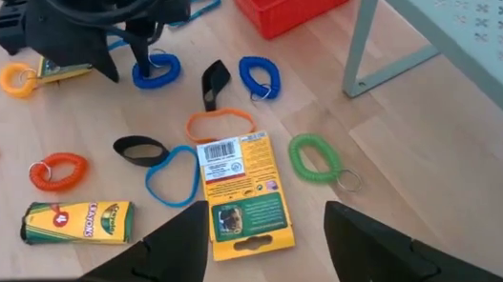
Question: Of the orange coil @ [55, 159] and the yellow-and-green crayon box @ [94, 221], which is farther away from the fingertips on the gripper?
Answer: orange coil

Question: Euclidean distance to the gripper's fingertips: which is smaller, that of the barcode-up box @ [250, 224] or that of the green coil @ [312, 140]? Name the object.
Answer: barcode-up box

